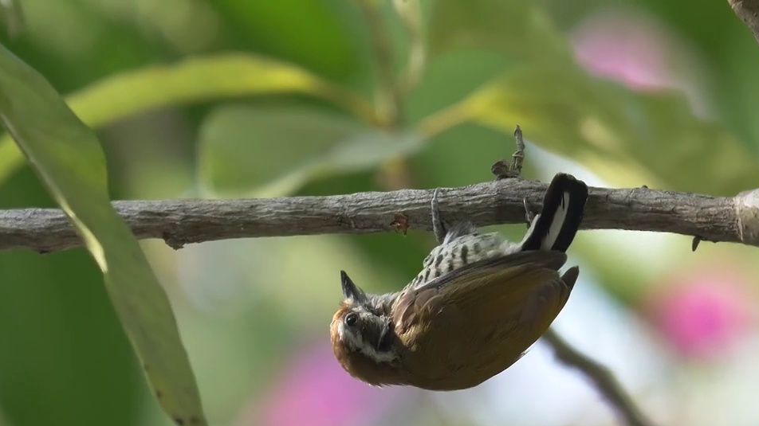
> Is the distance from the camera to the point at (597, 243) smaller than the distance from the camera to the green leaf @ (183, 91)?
no
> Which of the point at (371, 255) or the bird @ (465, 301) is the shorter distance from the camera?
The bird @ (465, 301) is closest.
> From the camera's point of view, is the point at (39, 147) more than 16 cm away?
yes
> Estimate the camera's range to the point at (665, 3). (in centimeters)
55.8 cm or so.
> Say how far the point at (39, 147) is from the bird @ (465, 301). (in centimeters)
I'd say 17.2 cm.
